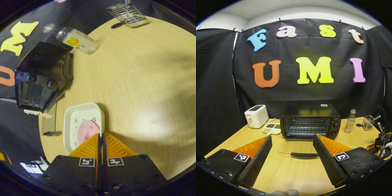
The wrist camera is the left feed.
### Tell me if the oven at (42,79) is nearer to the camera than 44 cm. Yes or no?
yes

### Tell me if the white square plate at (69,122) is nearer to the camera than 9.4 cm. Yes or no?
no

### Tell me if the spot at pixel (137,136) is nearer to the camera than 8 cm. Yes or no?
no

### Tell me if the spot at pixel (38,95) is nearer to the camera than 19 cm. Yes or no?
no

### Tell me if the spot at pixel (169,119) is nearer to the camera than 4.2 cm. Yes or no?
no

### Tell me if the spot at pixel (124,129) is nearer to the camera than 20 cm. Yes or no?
yes

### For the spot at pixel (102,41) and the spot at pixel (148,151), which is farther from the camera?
the spot at pixel (102,41)

